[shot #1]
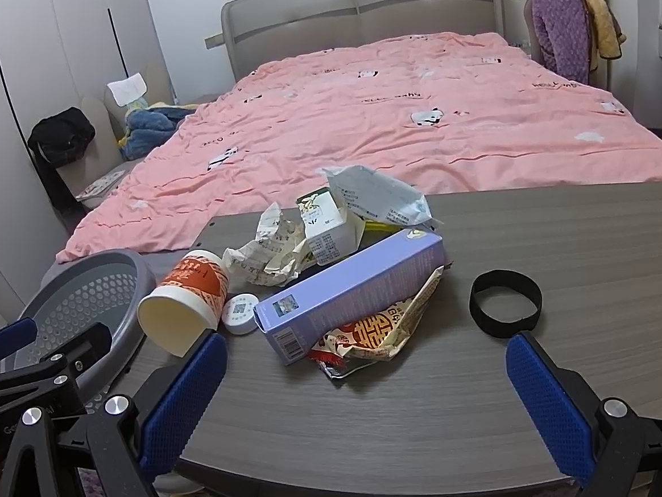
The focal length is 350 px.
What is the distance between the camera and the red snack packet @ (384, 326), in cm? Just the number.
25.4
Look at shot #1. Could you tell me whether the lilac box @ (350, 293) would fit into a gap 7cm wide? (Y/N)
Y.
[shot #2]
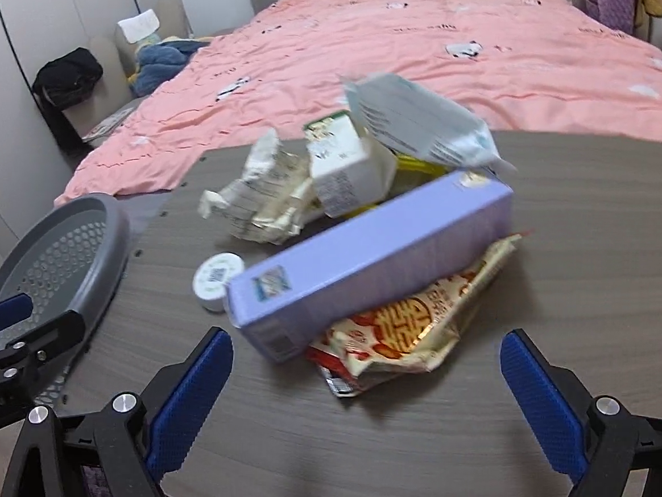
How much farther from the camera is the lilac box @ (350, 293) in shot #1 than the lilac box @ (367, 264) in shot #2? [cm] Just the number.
9.1
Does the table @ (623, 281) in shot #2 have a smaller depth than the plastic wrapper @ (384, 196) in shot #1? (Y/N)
Y.
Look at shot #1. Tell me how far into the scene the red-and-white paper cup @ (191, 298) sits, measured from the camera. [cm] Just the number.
24.0
